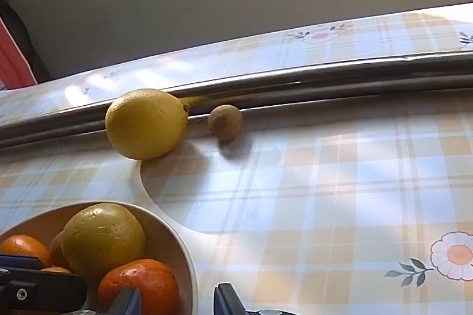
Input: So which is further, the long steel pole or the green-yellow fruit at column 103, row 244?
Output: The long steel pole, it's more distant.
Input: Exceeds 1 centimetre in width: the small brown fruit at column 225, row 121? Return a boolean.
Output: true
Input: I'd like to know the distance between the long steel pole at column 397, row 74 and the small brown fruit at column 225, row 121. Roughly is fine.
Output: Looks like 13 centimetres.
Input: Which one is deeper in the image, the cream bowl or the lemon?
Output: The lemon, it's more distant.
